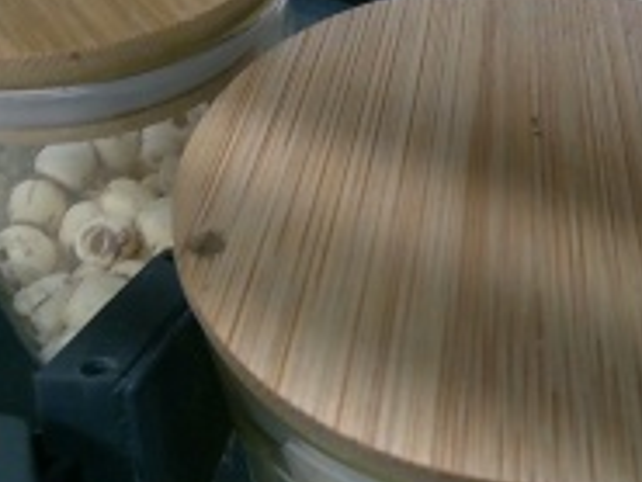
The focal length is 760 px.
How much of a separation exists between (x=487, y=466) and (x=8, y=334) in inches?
6.24

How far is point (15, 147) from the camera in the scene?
0.104 metres

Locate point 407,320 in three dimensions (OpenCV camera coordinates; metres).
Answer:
(0.006, 0.006, 0.052)

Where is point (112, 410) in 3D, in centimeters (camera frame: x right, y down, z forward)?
(-1.6, 1.4, 6.4)

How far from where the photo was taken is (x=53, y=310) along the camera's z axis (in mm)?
120

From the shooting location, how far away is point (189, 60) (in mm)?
102

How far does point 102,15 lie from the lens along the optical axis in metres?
0.102

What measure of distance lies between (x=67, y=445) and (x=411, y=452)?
0.034m

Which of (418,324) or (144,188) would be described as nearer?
(418,324)

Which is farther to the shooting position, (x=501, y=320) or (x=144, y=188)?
(x=144, y=188)

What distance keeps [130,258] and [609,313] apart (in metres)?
0.079

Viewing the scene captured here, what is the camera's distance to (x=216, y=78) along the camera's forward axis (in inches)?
4.18

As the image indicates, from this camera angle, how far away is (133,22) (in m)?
0.100

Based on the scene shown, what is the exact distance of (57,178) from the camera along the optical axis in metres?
0.108

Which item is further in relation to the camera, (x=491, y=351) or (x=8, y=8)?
(x=8, y=8)

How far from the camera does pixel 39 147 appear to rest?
0.104 metres

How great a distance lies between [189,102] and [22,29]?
22mm

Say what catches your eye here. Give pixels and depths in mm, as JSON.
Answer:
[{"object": "round wooden lid", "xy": [543, 230], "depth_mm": 55}]
